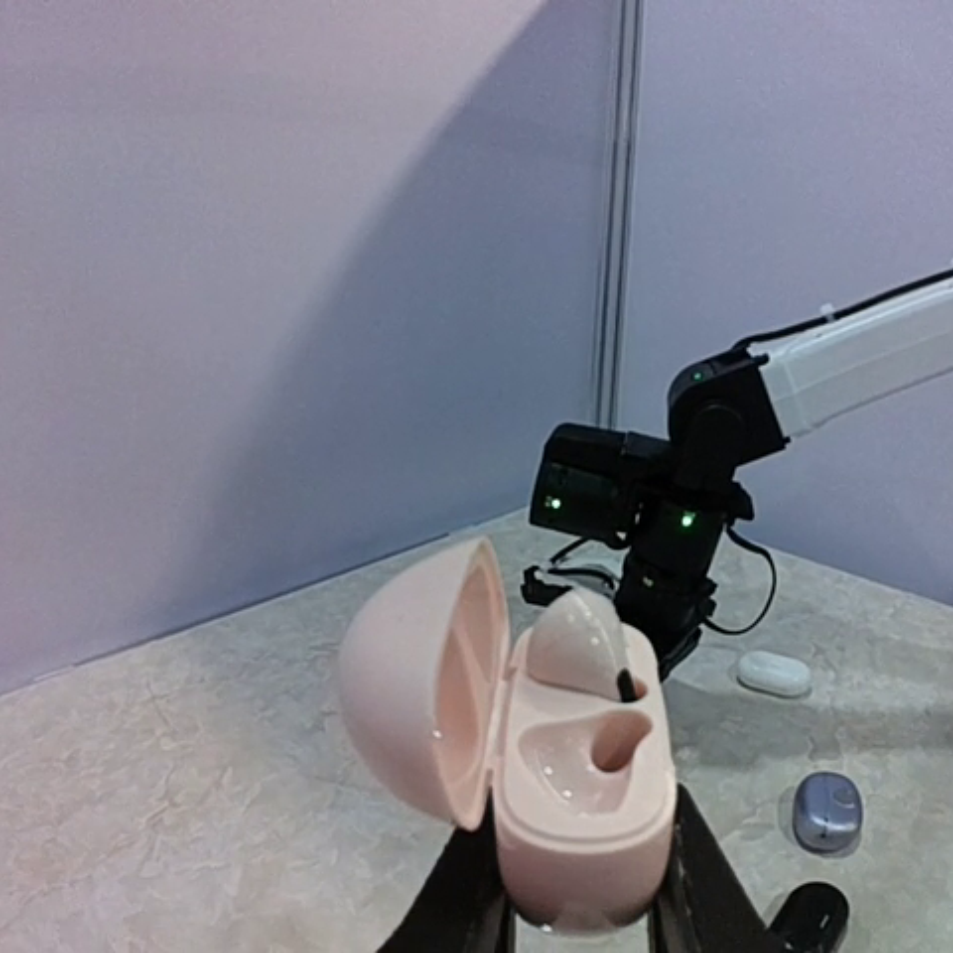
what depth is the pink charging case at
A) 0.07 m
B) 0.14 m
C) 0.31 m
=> A) 0.07 m
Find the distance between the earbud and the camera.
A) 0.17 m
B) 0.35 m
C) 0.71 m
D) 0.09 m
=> D) 0.09 m
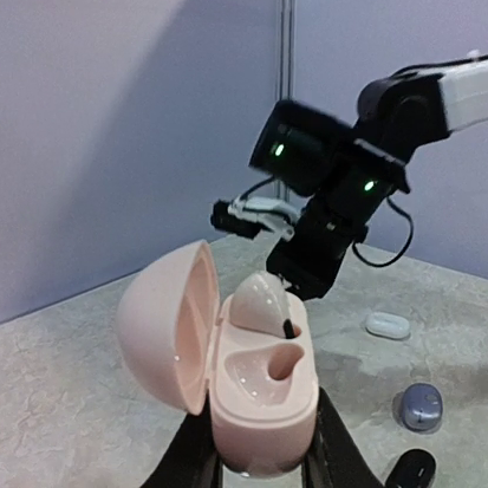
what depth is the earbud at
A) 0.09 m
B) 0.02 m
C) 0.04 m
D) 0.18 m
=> A) 0.09 m
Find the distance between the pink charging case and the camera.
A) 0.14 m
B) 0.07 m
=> B) 0.07 m
